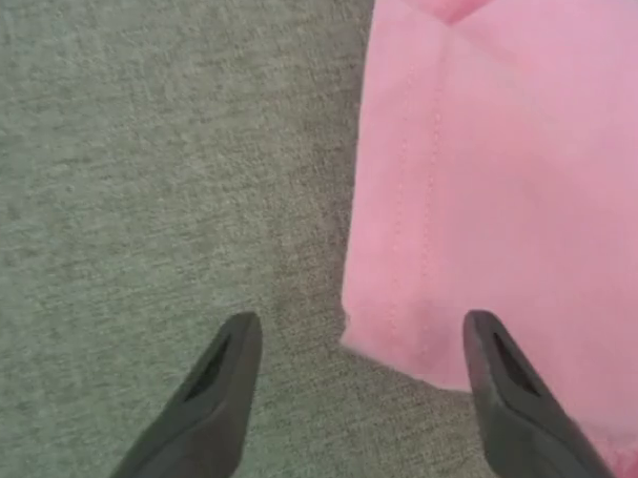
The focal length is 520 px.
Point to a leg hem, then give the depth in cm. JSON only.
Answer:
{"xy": [388, 203], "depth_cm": 12.5}

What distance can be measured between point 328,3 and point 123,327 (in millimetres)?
95

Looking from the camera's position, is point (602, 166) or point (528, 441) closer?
point (528, 441)

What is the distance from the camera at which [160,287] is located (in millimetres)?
120

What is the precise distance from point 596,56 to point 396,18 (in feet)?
0.184

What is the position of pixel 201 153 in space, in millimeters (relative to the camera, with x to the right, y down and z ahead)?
(-28, -20, 126)

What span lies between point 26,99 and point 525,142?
11.9cm

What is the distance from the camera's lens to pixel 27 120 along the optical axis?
0.125 meters

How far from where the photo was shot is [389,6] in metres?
0.131

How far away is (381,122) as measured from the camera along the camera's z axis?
0.419ft

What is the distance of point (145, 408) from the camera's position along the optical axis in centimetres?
11.6

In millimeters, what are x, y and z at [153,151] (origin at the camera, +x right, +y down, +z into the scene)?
(-38, -20, 126)

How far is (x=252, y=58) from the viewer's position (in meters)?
0.132

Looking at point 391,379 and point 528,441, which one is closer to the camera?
point 528,441

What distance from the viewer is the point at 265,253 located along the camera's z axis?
0.405 ft

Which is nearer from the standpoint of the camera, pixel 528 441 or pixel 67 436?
pixel 528 441

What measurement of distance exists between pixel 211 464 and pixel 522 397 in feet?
0.158

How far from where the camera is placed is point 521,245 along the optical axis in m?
0.126
